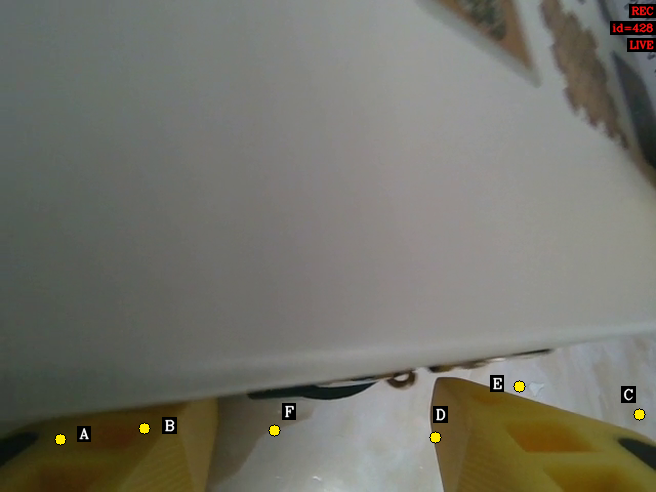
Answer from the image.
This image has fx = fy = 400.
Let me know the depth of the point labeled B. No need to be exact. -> About 7 centimetres.
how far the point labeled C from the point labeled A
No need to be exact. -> roughly 33 centimetres
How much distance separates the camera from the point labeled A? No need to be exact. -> Roughly 6 centimetres.
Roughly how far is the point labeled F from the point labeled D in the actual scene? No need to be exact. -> They're about 5 centimetres apart.
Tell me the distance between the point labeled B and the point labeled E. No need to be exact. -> approx 18 centimetres
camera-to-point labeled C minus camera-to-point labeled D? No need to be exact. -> 17 centimetres behind.
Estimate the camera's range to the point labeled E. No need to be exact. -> 19 centimetres, roughly.
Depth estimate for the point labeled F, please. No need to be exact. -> The camera is 11 centimetres from the point labeled F.
